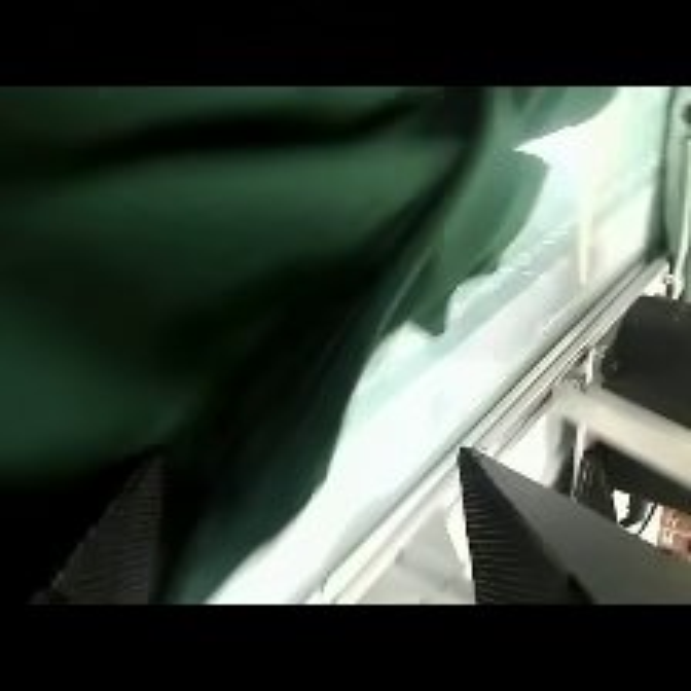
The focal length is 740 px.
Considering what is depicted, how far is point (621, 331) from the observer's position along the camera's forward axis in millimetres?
495

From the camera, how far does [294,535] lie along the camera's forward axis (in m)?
0.28

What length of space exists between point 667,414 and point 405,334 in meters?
0.24

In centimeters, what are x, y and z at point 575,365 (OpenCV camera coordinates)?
(15.7, 0.5, 45.9)

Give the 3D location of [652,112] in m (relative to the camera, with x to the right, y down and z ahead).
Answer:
(0.216, -0.161, 0.485)

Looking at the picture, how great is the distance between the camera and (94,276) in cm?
17.1

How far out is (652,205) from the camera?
1.744 feet

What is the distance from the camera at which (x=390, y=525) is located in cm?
32.8

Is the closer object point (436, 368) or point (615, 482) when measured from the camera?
point (436, 368)

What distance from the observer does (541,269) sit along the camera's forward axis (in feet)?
1.31

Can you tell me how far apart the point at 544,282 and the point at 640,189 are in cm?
15.3

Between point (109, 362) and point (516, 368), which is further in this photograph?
point (516, 368)

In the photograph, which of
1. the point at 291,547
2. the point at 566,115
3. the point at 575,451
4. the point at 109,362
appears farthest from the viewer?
the point at 575,451

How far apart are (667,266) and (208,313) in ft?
1.55

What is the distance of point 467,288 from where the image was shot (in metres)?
0.34

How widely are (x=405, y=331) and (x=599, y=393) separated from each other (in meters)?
0.21

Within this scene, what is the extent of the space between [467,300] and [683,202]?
0.982 feet

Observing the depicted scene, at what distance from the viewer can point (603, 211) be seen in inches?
17.93

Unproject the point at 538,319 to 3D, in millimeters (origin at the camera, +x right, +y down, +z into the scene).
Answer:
(120, -21, 411)

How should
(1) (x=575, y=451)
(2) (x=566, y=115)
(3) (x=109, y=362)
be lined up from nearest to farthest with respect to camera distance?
1. (3) (x=109, y=362)
2. (2) (x=566, y=115)
3. (1) (x=575, y=451)

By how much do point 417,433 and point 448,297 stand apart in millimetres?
62

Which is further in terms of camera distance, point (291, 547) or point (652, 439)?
point (652, 439)

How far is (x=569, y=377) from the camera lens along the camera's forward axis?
1.493ft
